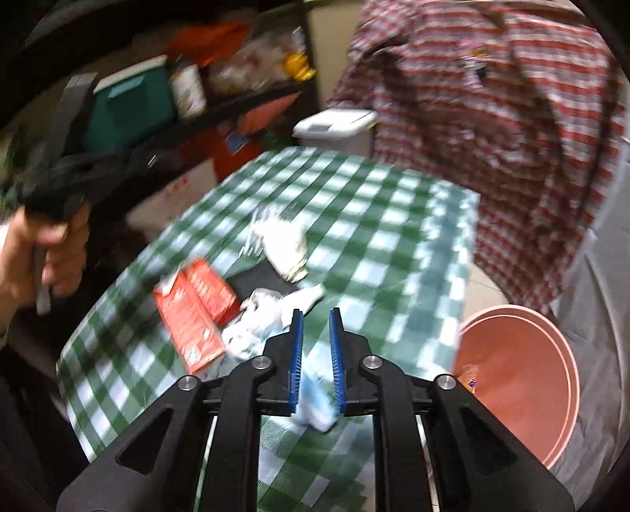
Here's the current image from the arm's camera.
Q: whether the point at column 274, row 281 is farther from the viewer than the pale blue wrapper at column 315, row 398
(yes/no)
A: yes
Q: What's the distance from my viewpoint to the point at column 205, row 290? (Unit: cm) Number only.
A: 24.9
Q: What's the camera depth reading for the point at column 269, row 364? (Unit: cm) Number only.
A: 7.4
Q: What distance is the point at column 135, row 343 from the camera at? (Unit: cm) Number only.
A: 22.9
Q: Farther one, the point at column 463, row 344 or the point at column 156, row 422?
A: point at column 463, row 344
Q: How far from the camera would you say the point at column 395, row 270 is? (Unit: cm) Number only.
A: 27.1
